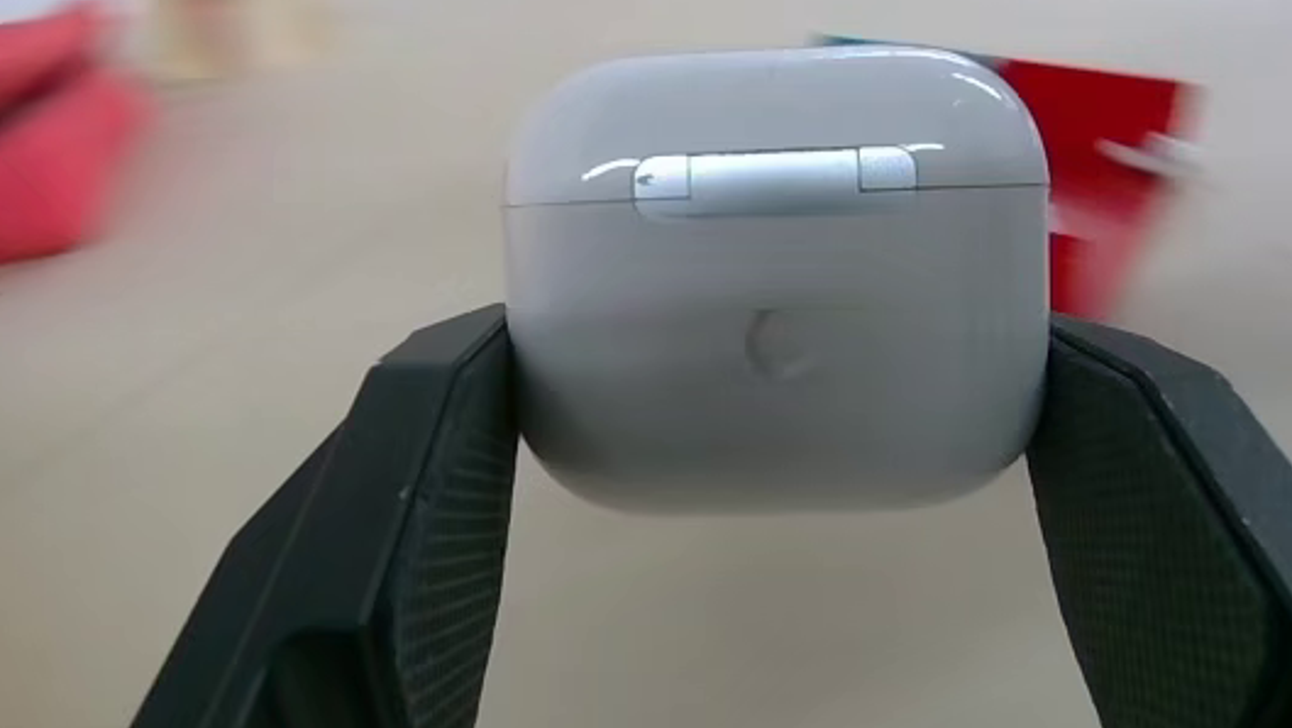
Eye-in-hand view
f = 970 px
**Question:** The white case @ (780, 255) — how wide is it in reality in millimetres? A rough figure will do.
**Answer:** 49

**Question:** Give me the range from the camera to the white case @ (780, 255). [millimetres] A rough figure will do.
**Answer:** 85

